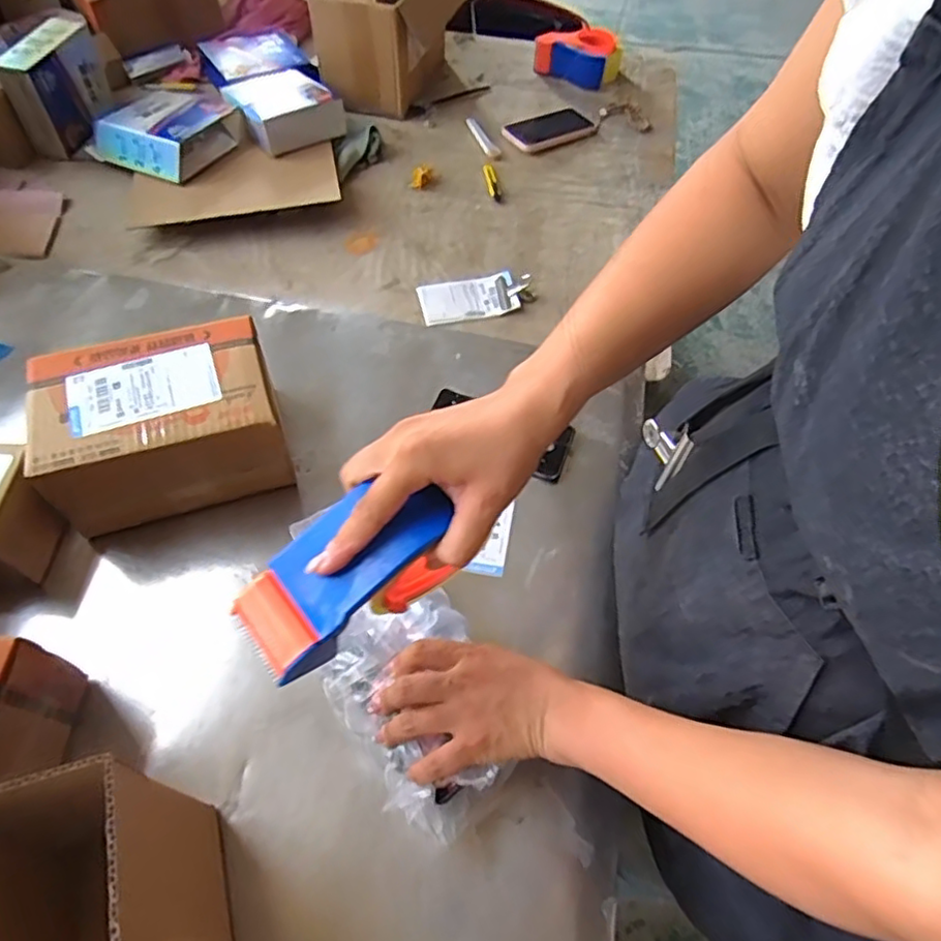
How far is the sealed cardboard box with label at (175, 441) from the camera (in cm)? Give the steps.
Edge pixels: (23, 467), (276, 400)
Actual size across the line of sight ≈ 26.2 cm
Apparent size = √((276 − 23)² + (467 − 400)²) = 262 px
Focal length ≈ 650 px
Depth = focal length × actual size / apparent size = 650 × 26.2 / 262 = 65.0 cm
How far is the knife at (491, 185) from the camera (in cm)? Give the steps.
Edge pixels: (486, 162), (498, 203)
Actual size across the line of sight ≈ 7.0 cm
Apparent size = √((498 − 486)² + (203 − 162)²) = 43 px
Depth = focal length × actual size / apparent size = 650 × 7.0 / 43 = 105.8 cm
